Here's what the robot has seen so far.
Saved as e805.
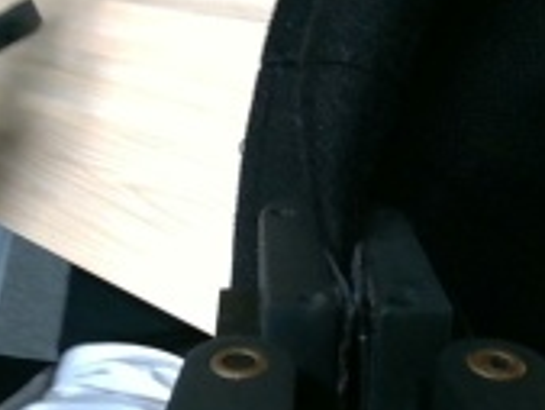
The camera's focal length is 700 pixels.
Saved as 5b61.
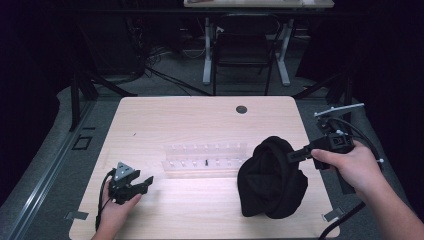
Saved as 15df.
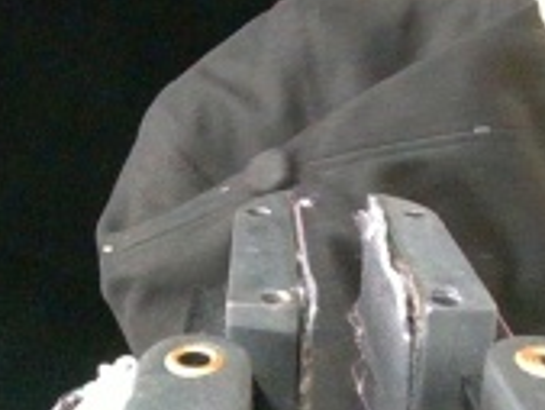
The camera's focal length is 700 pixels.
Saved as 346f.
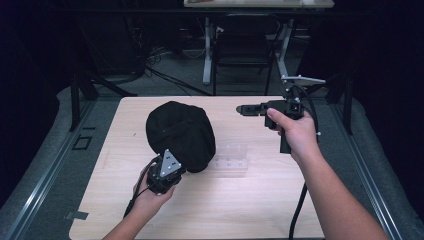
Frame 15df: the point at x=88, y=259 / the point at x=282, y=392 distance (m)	1.22
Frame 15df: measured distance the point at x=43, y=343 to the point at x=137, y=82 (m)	0.50
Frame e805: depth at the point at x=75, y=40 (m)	0.52
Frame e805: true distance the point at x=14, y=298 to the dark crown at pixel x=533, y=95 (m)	1.42
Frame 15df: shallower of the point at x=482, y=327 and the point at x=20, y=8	point at x=482, y=327
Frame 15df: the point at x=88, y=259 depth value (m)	1.25
